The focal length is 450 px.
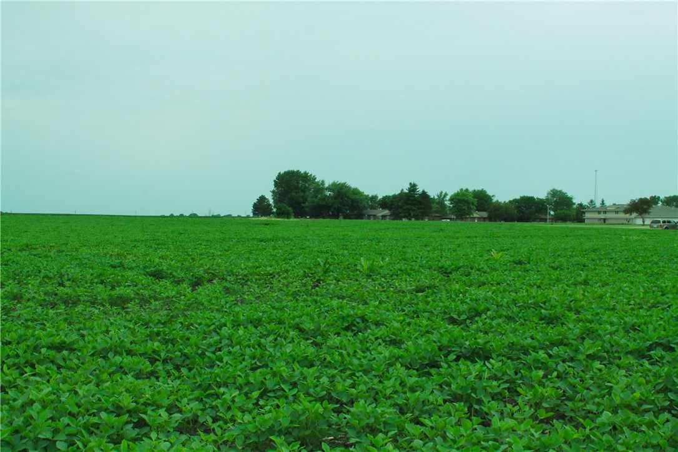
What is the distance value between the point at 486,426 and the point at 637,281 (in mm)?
5748

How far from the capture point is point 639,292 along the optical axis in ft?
20.5

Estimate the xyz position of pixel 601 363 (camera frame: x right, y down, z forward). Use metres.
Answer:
(2.25, 1.18, 3.86)

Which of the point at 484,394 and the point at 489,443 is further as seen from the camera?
the point at 484,394

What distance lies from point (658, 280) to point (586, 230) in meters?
33.2

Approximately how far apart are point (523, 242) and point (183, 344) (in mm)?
16315

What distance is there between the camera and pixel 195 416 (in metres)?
3.10

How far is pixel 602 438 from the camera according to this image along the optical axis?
261 centimetres

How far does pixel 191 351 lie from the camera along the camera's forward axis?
3.93 metres

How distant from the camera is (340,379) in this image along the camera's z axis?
10.8 ft

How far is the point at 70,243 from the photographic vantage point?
616 inches

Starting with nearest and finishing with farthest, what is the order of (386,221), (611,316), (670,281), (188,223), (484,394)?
(484,394) → (611,316) → (670,281) → (188,223) → (386,221)

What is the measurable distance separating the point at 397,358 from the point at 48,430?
2.50 metres

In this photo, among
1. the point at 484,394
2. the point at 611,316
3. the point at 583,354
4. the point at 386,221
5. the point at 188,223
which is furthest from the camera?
the point at 386,221

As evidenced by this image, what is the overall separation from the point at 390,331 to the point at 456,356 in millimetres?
661

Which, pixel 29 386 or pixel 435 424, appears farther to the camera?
pixel 29 386

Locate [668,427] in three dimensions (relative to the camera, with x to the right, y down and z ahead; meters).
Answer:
(2.01, 1.23, 2.74)

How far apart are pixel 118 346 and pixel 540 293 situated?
5198mm

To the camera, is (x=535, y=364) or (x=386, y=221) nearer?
(x=535, y=364)

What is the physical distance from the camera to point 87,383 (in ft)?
11.0

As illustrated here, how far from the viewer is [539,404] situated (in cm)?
336

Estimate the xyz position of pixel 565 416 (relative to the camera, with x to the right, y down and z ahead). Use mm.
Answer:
(1648, 1385, 3266)

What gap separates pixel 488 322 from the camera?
186 inches
